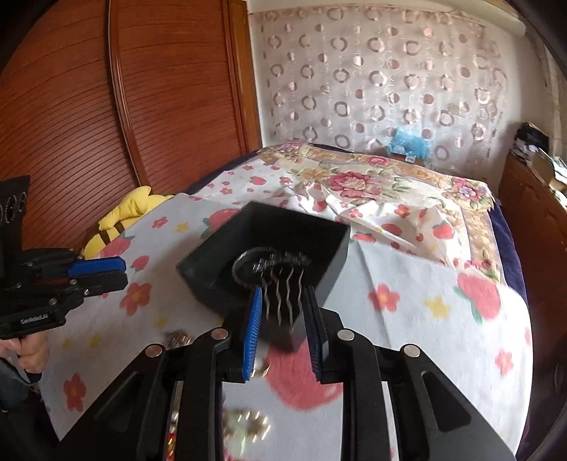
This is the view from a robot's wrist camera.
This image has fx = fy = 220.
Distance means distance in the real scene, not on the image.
Query: how far away is point <133, 91> from point <218, 296>
Roughly is fine. Tell me briefly.
Result: Just about 94 cm.
Query: I want to know how far point <214, 355> is from the camera. Roughly is fine. Answer in a sentence.
Result: I'd estimate 7 cm.
Query: From this vantage point, how far off is point <257, 93>? Roughly is fine. Answer in a sentence.
Result: It's 191 cm away.
Query: If I'm looking through this camera, how far away is point <205, 256>? Roughly is fine. Tell me briefly.
Result: Somewhere near 22 cm.
Query: Work out how far point <183, 66> is from the camera's viewpoint. Roughly is fine. Answer in a sentence.
Result: Its depth is about 72 cm.
